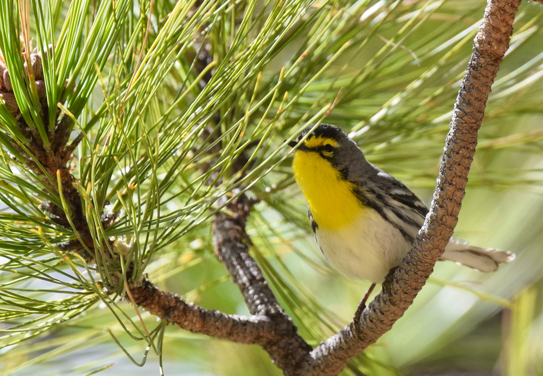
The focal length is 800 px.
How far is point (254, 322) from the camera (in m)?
0.313
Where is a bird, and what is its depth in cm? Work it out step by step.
Pixel: (365, 209)
Endpoints: (284, 141), (491, 271)
Size in the image = √((491 - 284)² + (271 - 141)²) = 244 px
Actual size ≈ 10.8 cm
Distance = focal length · actual size / size in the image = 800 · 10.8 / 244 = 35.4 cm
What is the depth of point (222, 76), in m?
0.262
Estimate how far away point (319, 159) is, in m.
0.354
